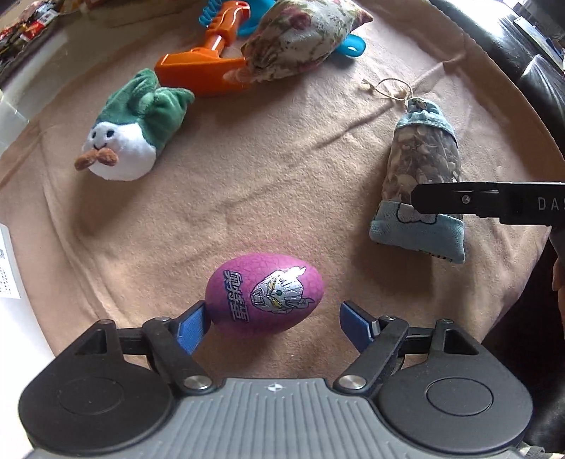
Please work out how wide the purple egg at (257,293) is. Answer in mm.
Around 40 mm.
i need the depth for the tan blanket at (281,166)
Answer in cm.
Around 19.0 cm.
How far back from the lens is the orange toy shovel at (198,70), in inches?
Around 6.4 in.
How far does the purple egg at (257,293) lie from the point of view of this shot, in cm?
Around 11.8 cm.
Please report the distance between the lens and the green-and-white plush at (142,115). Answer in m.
Around 0.140 m.
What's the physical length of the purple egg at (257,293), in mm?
Around 59 mm.
